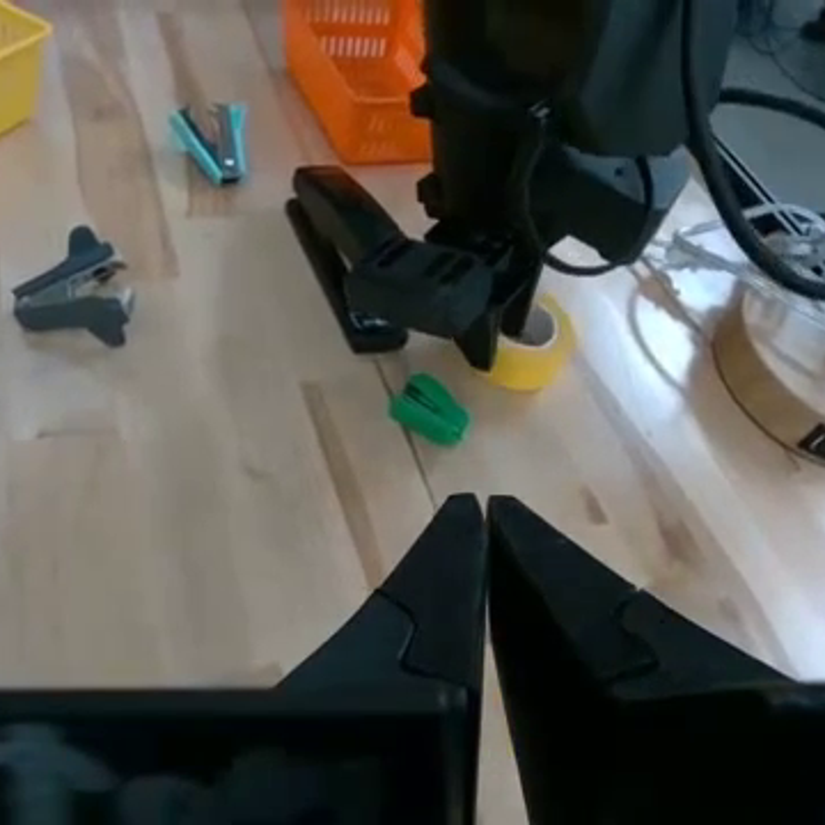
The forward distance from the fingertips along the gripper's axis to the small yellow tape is 285 millimeters.
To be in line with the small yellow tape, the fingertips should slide 43 millimeters right.
